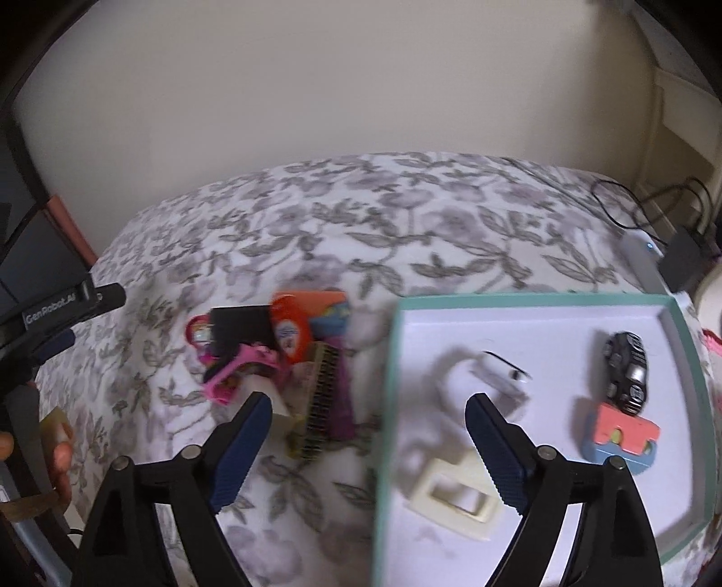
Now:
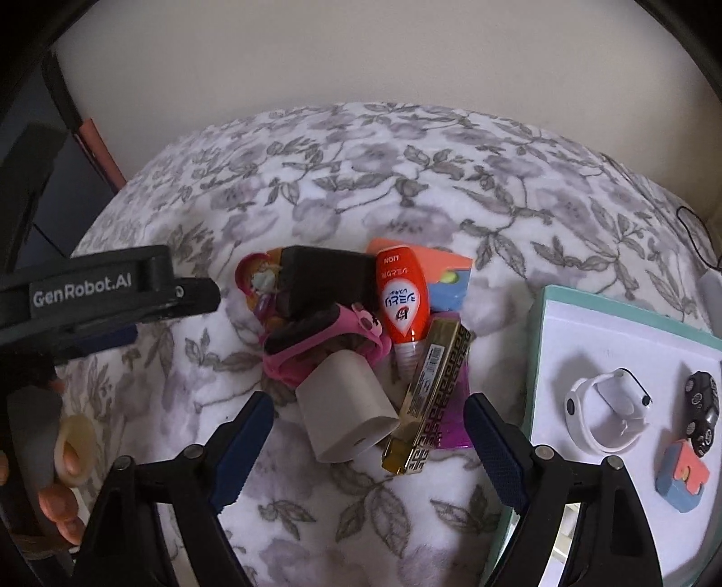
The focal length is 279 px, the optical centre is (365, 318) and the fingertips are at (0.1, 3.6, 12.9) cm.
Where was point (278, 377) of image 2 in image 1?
[214, 400]
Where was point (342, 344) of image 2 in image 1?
[249, 371]
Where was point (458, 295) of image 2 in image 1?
[337, 323]
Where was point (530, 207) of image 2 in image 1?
[414, 233]
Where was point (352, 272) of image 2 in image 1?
[254, 321]
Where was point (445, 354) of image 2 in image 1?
[316, 367]
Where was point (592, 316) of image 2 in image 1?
[462, 314]
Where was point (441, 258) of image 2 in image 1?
[321, 297]
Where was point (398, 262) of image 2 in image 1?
[282, 307]
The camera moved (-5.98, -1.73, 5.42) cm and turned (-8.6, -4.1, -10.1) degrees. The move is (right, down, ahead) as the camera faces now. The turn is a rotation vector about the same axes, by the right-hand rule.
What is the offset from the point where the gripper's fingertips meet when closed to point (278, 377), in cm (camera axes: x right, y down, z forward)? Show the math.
Match in image 1: (214, 400)
Lens distortion: too large to triangulate
Depth by eye ≈ 13.7 cm
Right of the camera ≈ -4.5 cm
Down from the camera ≈ 3.1 cm
From the fingertips = (right, down, depth) - fingertips = (-4.5, 3.1, 13.7) - (0.1, 3.6, 12.9) = (-4.6, -0.5, 0.8) cm
If I closed now, would that point be between the fingertips? maybe
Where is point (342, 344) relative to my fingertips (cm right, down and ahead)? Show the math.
Match in image 1: (249, 371)
Lens distortion: too large to triangulate
Depth by eye ≈ 13.7 cm
Right of the camera = (x - centre x) · depth / focal length = (342 - 365) · 13.7 / 279 = -1.1 cm
Down from the camera = (y - centre y) · depth / focal length = (344 - 318) · 13.7 / 279 = 1.3 cm
From the fingertips = (right, down, depth) - fingertips = (-1.1, 1.3, 13.7) - (0.1, 3.6, 12.9) = (-1.2, -2.3, 0.8) cm
If I closed now, would that point be between the fingertips? no
